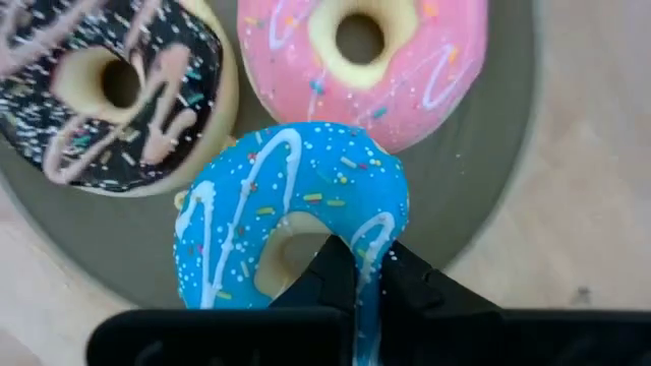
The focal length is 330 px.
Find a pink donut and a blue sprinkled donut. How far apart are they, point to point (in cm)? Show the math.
Pink donut: at (394, 96), depth ≈ 10.9 cm
Blue sprinkled donut: at (306, 178), depth ≈ 8.8 cm
Difference in the image plane ≈ 3.9 cm
Depth difference = 10.9 − 8.8 = 2.1 cm
Total distance = √(difference in the image plane² + depth difference²) = √(3.9² + 2.1²) = 4.4 cm
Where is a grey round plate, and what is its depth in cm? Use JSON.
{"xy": [109, 232], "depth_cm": 14.5}
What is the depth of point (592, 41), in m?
0.131
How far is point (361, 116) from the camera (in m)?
0.109
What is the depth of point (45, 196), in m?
0.136
